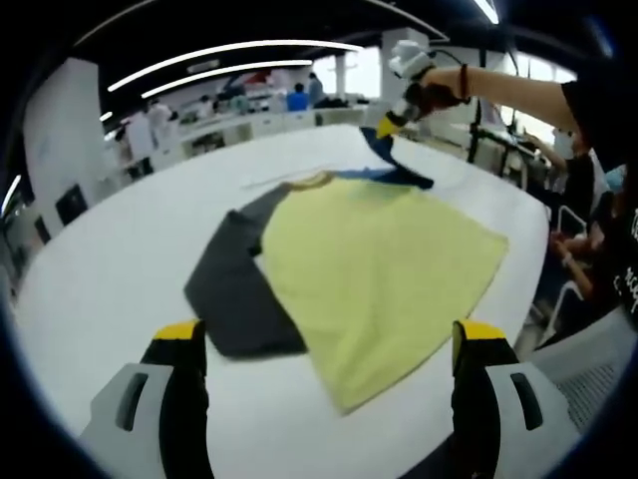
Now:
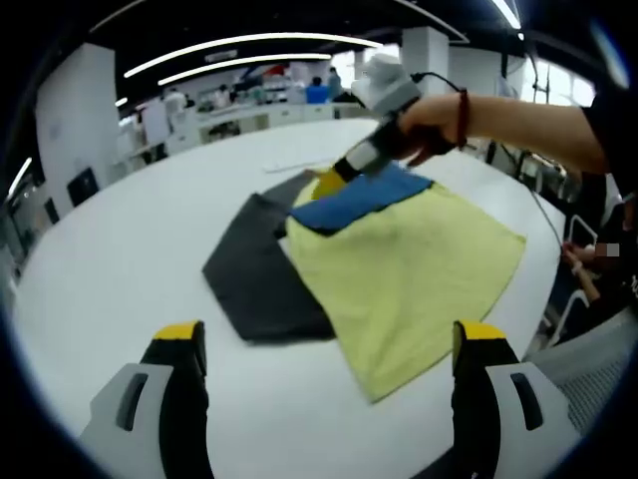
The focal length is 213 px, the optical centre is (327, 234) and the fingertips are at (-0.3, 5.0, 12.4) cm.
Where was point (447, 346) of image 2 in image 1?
[421, 355]
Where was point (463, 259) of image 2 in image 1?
[440, 265]
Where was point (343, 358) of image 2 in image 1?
[314, 371]
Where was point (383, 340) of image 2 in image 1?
[354, 352]
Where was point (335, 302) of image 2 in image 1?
[307, 317]
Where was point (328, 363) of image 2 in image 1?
[300, 377]
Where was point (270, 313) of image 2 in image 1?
[246, 330]
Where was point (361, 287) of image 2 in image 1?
[333, 300]
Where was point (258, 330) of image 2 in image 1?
[236, 347]
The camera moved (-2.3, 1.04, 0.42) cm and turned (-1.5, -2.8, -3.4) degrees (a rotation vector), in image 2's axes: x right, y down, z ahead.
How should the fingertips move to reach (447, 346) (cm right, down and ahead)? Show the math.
Match in image 1: (421, 355)
Lens distortion: too large to triangulate
Depth ≈ 15.7 cm
Right of the camera ≈ 11.4 cm
Down from the camera ≈ 10.6 cm
From the fingertips = (right, down, depth) - fingertips = (11.4, 10.6, 15.7) - (-0.3, 5.0, 12.4) = (11.7, 5.6, 3.3) cm
Would closing now pinch that exact spot? no
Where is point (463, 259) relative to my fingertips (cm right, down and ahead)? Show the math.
Match in image 1: (440, 265)
Lens distortion: too large to triangulate
Depth ≈ 24.2 cm
Right of the camera ≈ 18.3 cm
Down from the camera ≈ 3.4 cm
From the fingertips = (right, down, depth) - fingertips = (18.3, 3.4, 24.2) - (-0.3, 5.0, 12.4) = (18.6, -1.6, 11.8) cm
Would closing now pinch that exact spot? no
